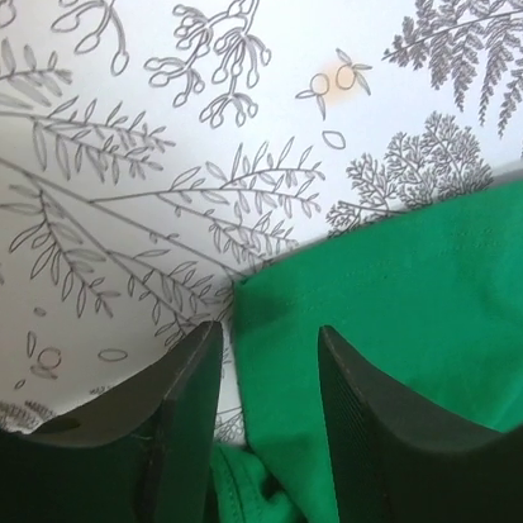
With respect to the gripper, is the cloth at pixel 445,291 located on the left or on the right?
Right.
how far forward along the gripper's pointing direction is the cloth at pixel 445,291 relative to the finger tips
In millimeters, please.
38 millimeters.
